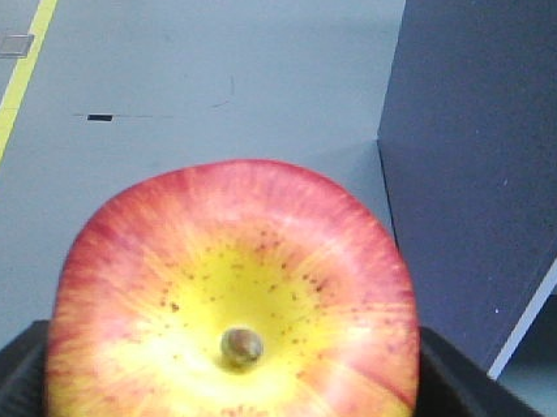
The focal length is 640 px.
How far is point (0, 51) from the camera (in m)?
1.917
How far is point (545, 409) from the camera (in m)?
1.159
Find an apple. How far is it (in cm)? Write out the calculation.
Pixel: (231, 372)
Edge pixels: (48, 349), (418, 349)
Span in pixels = 418 - 48 = 370 px
Actual span ≈ 6.6 cm
Distance from the camera = focal length * actual span / span in pixels = 640 * 6.6 / 370 = 11.4 cm
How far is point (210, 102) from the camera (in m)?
1.739
